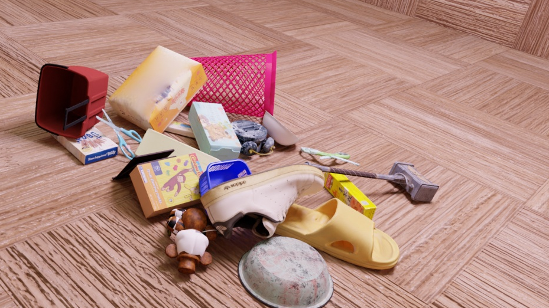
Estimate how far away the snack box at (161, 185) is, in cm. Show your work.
Opposite edges: (134, 189), (202, 168)
Real span parallel to the image plane ≈ 13.2 cm
Span in the image = √((202 - 134)² + (189 - 168)²) = 71 px
Focal length ≈ 540 px
Depth = focal length · real span / span in the image = 540 · 13.2 / 71 = 100.4 cm
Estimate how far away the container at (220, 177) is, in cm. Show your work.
Opposite edges: (198, 187), (247, 165)
Real span parallel to the image plane ≈ 9.7 cm
Span in the image = √((247 - 198)² + (187 - 165)²) = 54 px
Depth = focal length · real span / span in the image = 540 · 9.7 / 54 = 97.0 cm
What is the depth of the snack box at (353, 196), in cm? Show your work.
Opposite edges: (326, 173), (372, 218)
Real span parallel to the image plane ≈ 13.2 cm
Span in the image = √((372 - 326)² + (218 - 173)²) = 64 px
Depth = focal length · real span / span in the image = 540 · 13.2 / 64 = 111.4 cm
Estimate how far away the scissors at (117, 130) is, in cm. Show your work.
Opposite edges: (96, 115), (130, 159)
Real span parallel to the image plane ≈ 12.0 cm
Span in the image = √((130 - 96)² + (159 - 115)²) = 56 px
Depth = focal length · real span / span in the image = 540 · 12.0 / 56 = 115.7 cm
